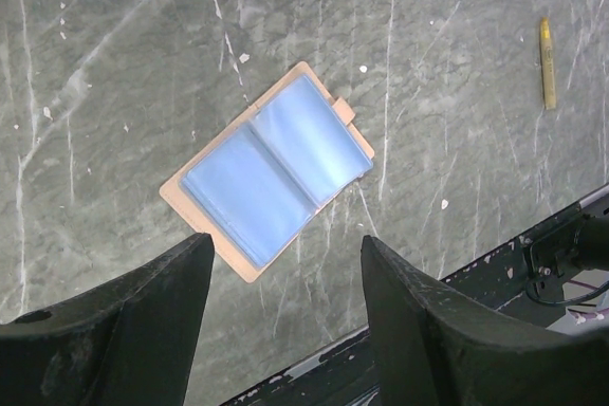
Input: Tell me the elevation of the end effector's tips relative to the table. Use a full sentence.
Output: To bring its tips level with the table, the hand must descend 18.4 cm.
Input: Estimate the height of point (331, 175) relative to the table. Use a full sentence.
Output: Point (331, 175) is 2.0 cm above the table.
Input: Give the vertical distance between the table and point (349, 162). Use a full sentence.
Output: Relative to the table, the height of point (349, 162) is 2.8 cm.
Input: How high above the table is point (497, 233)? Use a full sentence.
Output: Relative to the table, the height of point (497, 233) is 0.0 cm.
